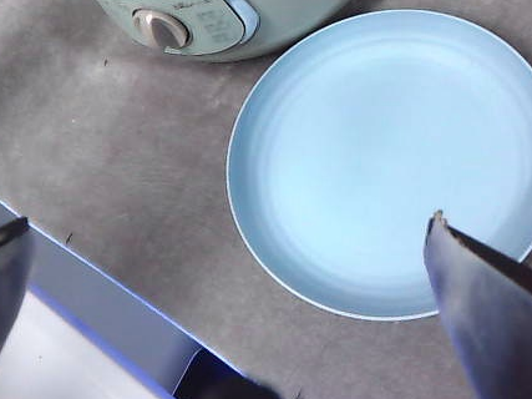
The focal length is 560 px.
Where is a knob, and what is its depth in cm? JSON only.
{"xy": [162, 31], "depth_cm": 37.8}
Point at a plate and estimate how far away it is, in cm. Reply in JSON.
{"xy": [398, 116], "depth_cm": 36.9}
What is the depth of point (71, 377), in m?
0.412
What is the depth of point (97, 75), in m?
0.513
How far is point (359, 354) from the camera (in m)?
0.328
